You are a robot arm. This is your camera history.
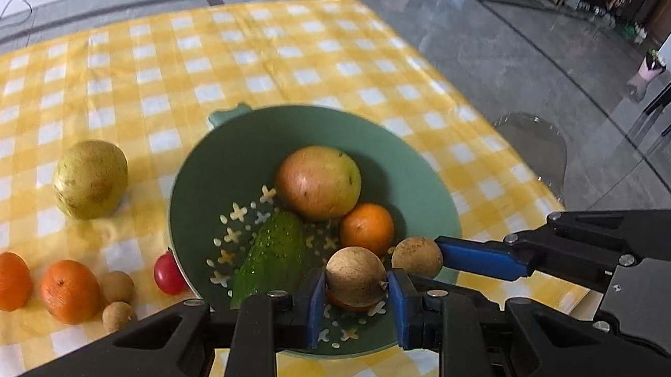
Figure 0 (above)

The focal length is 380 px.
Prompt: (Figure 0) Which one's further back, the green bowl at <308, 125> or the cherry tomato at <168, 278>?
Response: green bowl

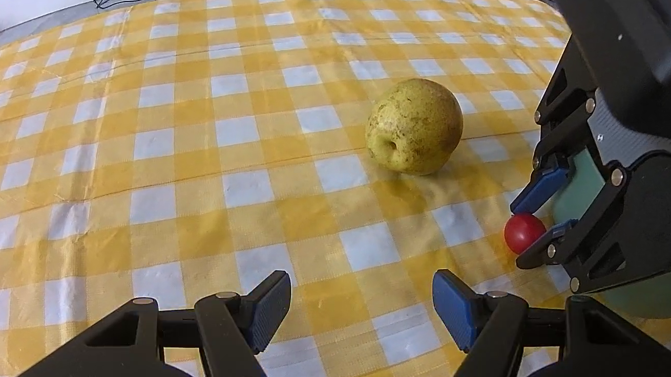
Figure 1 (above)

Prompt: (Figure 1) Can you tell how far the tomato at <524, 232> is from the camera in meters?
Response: 0.220

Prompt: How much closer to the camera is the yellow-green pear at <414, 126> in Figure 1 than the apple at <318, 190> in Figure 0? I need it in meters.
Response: 0.057

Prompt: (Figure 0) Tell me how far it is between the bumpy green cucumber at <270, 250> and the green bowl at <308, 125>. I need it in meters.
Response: 0.124

